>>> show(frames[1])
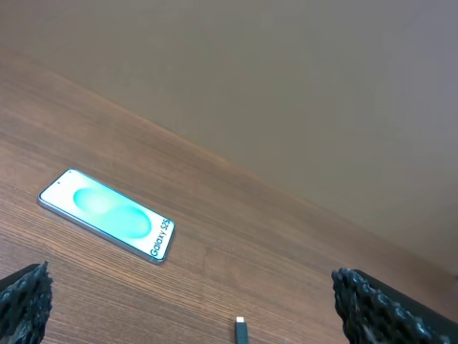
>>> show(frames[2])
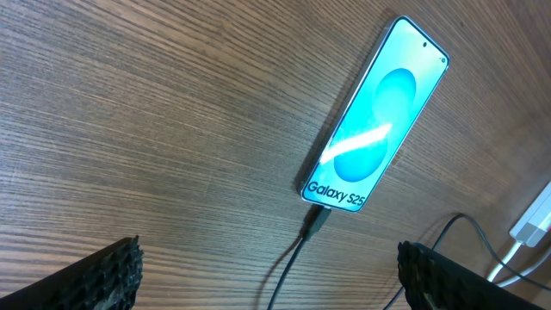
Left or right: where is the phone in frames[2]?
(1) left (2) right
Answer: (2) right
